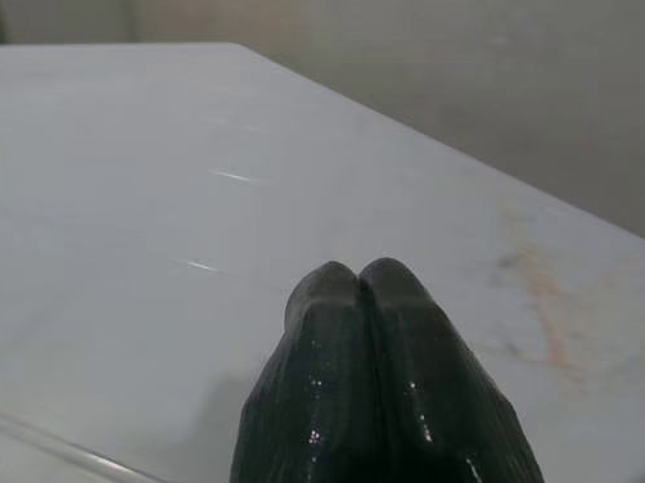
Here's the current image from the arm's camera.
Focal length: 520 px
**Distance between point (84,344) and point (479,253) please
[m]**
0.209 m

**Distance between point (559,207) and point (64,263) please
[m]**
0.311 m

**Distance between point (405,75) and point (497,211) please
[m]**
0.505 m

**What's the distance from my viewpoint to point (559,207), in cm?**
36.2 cm

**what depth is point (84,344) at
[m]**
0.211 m

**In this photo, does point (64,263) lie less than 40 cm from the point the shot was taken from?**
yes

